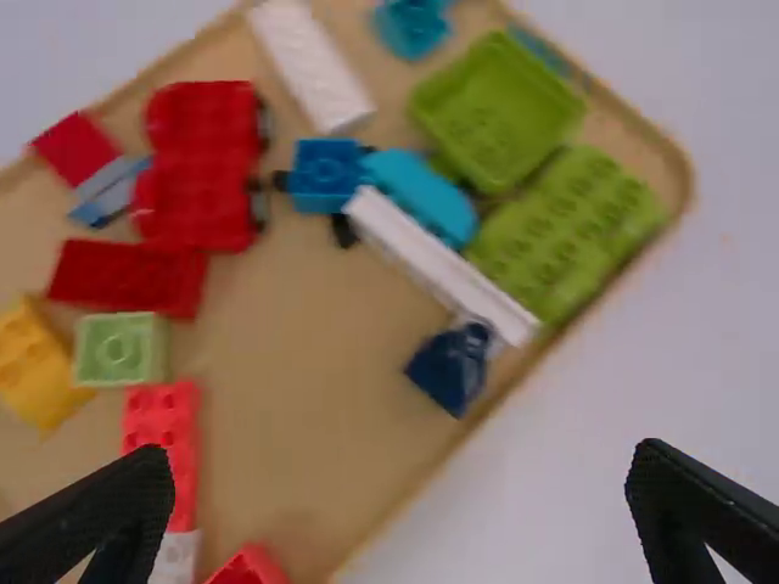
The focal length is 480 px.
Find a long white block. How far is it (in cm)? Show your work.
Location: (433, 257)
Edge pixels: (351, 200), (527, 340)
Size in pixels = √((527 − 351)² + (340 − 200)²) = 225 px
Real size ≈ 9.9 cm
Distance from the camera = focal length × real size / size in pixels = 480 × 9.9 / 225 = 21.1 cm
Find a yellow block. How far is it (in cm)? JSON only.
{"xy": [34, 365], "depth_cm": 21.4}
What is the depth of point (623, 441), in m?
0.229
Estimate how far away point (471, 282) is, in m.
0.208
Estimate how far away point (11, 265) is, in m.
0.247
